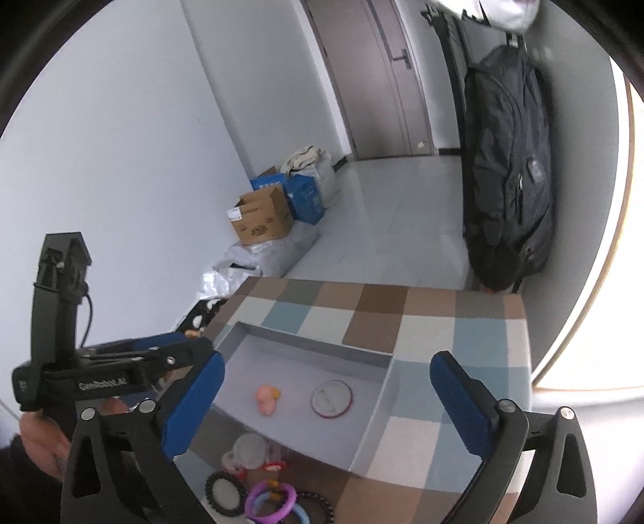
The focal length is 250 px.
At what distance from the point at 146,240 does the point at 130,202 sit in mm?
180

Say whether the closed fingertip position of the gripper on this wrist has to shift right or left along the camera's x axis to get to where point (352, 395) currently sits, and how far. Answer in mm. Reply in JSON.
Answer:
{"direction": "right", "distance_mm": 23}

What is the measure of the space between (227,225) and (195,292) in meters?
0.388

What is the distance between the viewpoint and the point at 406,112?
1820mm

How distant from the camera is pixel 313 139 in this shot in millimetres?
1862

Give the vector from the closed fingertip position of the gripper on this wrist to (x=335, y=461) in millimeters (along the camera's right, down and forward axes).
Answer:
(5, 125, 49)

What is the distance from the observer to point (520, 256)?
309mm

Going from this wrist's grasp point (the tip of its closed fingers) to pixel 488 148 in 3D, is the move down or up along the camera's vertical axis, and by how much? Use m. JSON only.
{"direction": "up", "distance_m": 0.230}

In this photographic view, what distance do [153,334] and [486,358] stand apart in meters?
1.165

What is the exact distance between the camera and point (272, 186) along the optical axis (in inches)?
46.59

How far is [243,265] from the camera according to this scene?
1201 mm

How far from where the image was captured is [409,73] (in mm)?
1526

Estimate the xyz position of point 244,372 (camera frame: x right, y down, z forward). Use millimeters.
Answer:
(-102, 112, 278)

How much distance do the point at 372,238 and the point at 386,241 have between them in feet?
0.280

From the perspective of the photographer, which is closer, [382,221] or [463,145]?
[463,145]

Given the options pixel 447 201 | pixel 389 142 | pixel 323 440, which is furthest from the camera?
pixel 389 142

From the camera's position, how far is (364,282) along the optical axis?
0.991m

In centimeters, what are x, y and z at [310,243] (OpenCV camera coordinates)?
(-9.3, -18.9, 127.0)

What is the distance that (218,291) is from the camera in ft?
3.609

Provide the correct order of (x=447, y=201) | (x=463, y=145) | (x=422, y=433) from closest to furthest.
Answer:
(x=422, y=433) < (x=463, y=145) < (x=447, y=201)

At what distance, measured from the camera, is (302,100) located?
5.399 feet

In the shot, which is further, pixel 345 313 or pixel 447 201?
pixel 447 201

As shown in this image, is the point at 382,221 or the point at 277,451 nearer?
the point at 277,451

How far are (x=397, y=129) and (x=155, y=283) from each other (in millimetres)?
2298

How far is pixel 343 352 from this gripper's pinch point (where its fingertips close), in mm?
88

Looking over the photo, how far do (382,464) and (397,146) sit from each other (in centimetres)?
251.2

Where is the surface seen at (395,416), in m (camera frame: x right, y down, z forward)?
(0.062, 0.125, 0.199)
